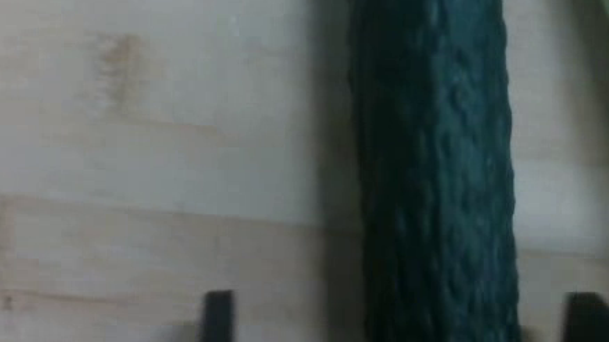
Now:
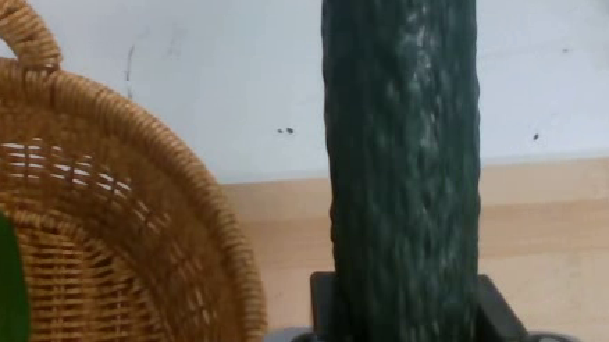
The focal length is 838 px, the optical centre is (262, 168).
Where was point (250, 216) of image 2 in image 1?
out of view
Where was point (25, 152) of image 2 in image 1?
out of view
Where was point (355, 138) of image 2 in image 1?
moved
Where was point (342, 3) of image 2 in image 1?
moved
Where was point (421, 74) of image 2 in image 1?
moved
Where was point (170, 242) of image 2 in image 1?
out of view
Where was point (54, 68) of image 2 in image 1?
out of view
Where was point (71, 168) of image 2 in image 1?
out of view
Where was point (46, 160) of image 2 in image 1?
out of view
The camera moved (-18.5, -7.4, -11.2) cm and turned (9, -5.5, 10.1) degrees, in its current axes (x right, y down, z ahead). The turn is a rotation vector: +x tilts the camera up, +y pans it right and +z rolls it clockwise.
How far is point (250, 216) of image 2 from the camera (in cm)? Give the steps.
Same point in image 1: out of view, so can't triangulate
Depth by eye: about 39.1 cm
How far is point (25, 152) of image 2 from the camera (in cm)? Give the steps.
Same point in image 1: out of view, so can't triangulate
Depth by eye: about 36.7 cm
